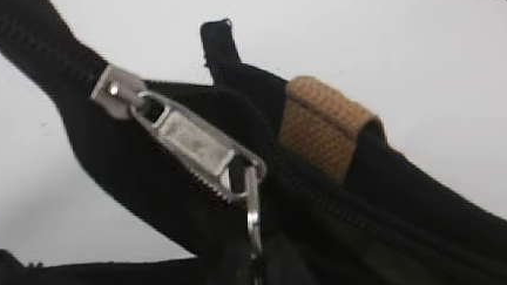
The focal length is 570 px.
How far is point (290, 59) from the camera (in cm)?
39.6
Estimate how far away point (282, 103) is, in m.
0.182
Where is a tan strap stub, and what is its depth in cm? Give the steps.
Location: (323, 122)
Endpoints: (285, 107), (355, 146)
Apparent span = √((355 − 285)² + (146 − 107)²) = 80 px
Real span ≈ 2.6 cm
Depth = focal length × real span ÷ apparent span = 570 × 2.6 ÷ 80 = 18.5 cm
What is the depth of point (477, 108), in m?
0.361
